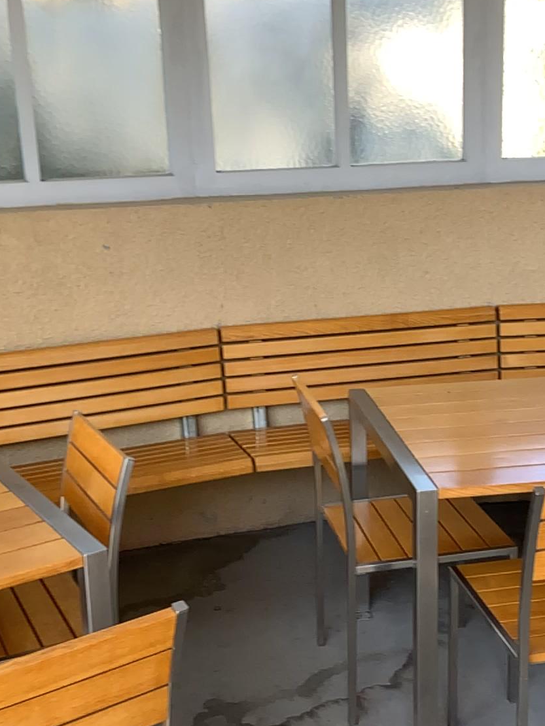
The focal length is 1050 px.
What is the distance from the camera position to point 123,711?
1.66 metres

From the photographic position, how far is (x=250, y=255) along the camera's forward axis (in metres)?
3.85

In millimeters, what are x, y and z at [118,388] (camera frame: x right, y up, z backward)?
(-535, -88, -3686)

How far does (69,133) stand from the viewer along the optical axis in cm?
374

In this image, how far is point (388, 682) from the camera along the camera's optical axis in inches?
116

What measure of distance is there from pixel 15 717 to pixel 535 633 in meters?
1.23

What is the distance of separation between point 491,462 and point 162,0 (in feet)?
6.98

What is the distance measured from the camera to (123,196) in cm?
374

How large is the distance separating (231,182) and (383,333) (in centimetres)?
80

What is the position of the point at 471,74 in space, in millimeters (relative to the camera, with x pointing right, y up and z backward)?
(759, 1101, -3950)

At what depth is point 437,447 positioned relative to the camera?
8.49ft

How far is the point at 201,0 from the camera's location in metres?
3.76

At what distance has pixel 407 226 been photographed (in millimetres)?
3946

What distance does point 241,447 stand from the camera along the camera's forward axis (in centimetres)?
358

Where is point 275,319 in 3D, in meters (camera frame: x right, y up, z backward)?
(0.01, 0.16, -3.88)

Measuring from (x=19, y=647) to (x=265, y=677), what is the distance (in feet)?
2.75
